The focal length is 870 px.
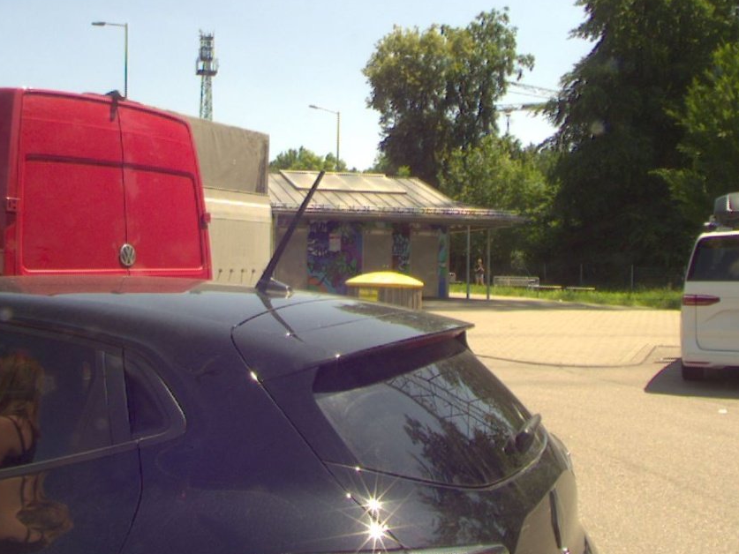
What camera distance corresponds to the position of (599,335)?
18.3m

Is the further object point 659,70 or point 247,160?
point 659,70

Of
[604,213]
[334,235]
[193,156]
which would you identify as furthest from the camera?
[604,213]

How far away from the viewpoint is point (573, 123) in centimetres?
5315

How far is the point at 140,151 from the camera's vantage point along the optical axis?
5.56 metres

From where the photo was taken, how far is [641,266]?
52949 millimetres

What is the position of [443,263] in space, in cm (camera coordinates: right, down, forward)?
(252, -49, 3096)

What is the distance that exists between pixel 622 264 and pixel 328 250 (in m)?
29.8

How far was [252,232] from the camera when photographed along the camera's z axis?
918cm

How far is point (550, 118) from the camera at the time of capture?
54.6m

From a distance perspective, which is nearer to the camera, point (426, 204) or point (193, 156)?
point (193, 156)

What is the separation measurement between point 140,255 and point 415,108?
2339 inches

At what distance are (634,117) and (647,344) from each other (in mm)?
39015

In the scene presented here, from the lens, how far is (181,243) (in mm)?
5864

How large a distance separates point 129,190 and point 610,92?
51.3m

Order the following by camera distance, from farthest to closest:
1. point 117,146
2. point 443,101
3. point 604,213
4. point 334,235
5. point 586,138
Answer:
point 443,101 > point 604,213 > point 586,138 > point 334,235 > point 117,146

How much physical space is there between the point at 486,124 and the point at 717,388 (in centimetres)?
5548

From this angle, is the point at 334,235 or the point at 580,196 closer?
the point at 334,235

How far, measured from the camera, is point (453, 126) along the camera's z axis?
64.0 metres

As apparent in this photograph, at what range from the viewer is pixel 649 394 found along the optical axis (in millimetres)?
10484

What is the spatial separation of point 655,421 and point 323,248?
2140cm

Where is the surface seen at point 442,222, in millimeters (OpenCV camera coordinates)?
(2352, -1742, 29329)

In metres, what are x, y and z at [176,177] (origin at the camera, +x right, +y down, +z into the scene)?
(-1.34, -0.66, 5.87)
